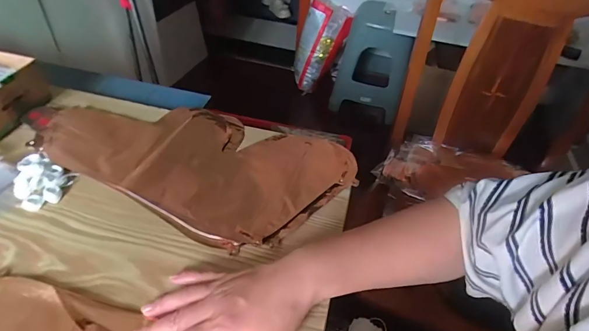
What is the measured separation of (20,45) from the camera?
35.08 inches

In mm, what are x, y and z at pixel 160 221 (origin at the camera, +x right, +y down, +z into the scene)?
(-162, 68, 435)

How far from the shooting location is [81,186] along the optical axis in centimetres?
46.8

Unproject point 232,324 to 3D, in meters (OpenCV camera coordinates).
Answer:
(-0.052, 0.133, 0.300)

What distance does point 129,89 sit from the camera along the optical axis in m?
0.68

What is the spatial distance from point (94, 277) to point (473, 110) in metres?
0.97

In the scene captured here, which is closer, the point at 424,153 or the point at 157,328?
the point at 157,328

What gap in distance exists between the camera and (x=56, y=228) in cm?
41.9

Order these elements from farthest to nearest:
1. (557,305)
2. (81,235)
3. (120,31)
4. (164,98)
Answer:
(120,31) > (164,98) > (81,235) > (557,305)

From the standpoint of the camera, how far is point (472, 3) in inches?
96.27

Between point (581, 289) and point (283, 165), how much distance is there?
0.34 m

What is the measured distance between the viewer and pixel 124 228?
427mm

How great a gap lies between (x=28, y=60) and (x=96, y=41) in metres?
0.71

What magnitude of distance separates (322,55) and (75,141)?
1.97 m

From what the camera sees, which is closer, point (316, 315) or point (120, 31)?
point (316, 315)

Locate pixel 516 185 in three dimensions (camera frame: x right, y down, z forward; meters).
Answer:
(0.205, 0.019, 0.331)

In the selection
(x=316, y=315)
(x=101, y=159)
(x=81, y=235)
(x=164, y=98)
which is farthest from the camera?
(x=164, y=98)

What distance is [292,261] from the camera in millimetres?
336

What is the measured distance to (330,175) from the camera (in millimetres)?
503

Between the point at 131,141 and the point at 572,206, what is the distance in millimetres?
527

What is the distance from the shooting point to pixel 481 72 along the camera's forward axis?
0.89 m

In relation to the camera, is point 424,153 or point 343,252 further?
point 424,153

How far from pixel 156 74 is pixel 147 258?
1.13 metres
